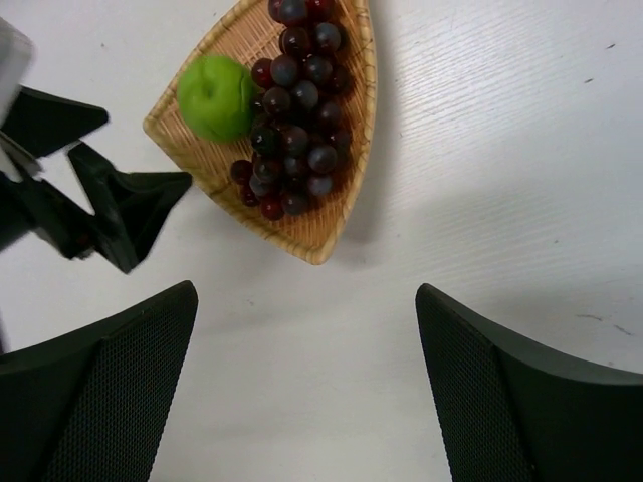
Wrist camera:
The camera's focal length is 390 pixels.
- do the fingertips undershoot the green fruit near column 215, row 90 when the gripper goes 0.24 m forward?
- No.
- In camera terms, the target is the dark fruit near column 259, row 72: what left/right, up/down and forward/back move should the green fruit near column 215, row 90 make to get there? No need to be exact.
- 0.03 m right; 0.01 m up; 0.01 m back.
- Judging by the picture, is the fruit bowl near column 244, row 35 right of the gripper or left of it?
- Left.
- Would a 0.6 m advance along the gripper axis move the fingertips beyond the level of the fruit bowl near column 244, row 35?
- Yes.
